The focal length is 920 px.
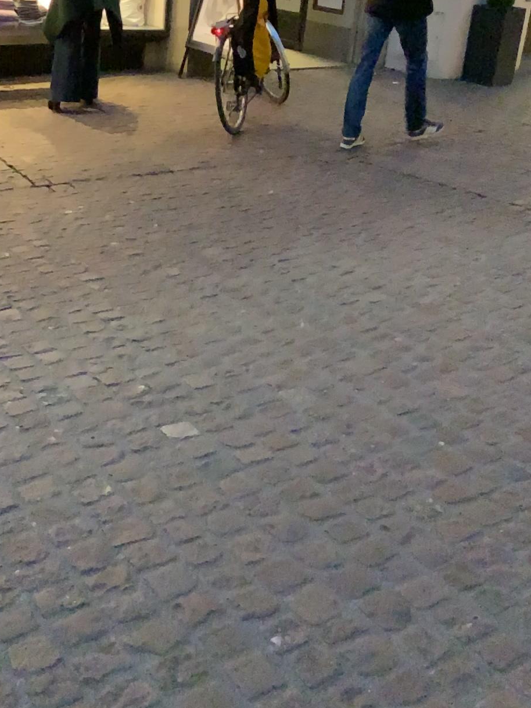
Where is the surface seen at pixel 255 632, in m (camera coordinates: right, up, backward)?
(-0.02, -0.54, -1.82)

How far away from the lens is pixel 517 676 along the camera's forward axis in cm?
177

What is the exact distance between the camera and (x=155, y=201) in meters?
4.72

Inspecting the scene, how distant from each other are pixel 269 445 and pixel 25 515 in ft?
2.26

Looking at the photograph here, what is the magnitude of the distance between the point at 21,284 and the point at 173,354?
90cm

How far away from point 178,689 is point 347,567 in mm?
510

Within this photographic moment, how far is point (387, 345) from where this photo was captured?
10.5 feet

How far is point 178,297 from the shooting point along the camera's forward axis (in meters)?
3.52

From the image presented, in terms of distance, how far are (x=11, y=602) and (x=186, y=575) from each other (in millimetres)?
360

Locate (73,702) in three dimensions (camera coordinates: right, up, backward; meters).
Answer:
(-0.34, -0.61, -1.64)

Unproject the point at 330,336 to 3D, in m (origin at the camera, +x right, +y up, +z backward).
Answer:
(0.23, 0.06, -3.24)

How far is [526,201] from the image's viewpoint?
4953mm

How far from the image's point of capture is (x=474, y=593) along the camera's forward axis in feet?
6.51

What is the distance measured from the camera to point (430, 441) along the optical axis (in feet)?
8.49

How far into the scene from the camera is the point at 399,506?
2.28 m

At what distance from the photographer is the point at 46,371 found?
2864 mm
